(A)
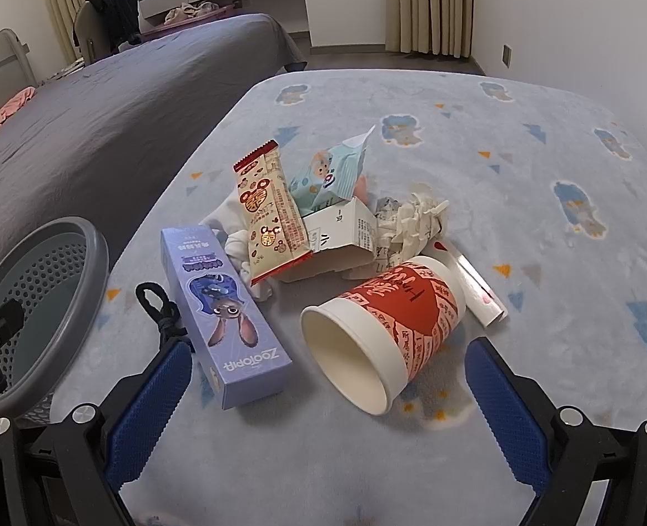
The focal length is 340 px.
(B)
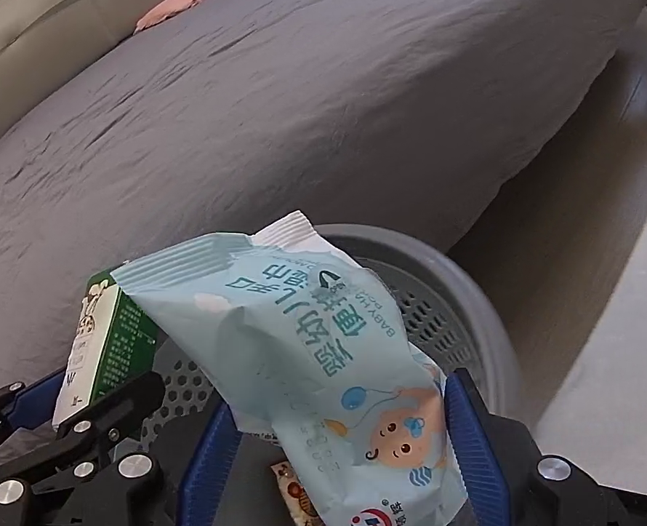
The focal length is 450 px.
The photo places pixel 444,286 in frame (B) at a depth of 226 millimeters.
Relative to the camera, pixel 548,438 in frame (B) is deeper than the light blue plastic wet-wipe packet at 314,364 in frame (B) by 63 millimeters.
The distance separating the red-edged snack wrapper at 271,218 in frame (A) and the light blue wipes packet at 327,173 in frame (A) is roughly 52 millimeters.
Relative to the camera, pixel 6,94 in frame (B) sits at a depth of 1627 millimeters.
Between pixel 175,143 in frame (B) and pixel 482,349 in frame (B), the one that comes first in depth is pixel 482,349 in frame (B).
